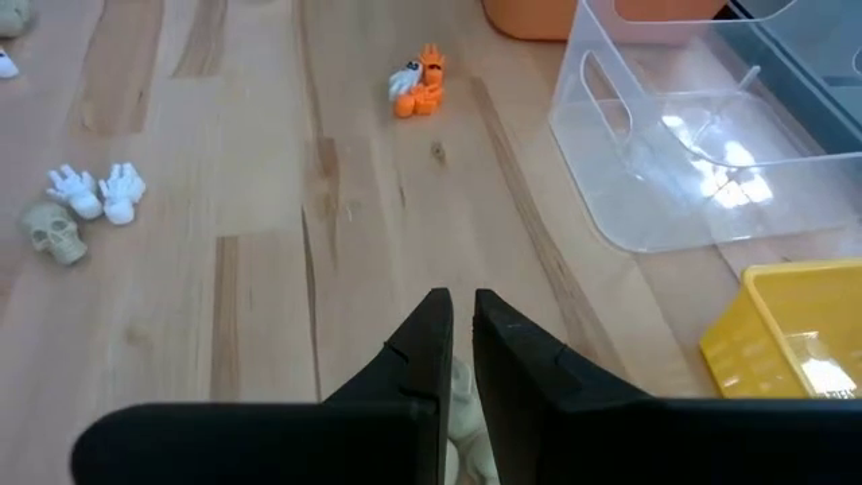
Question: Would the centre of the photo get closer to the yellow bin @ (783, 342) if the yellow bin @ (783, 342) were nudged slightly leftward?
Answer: yes

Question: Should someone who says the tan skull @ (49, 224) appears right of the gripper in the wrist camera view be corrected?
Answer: yes

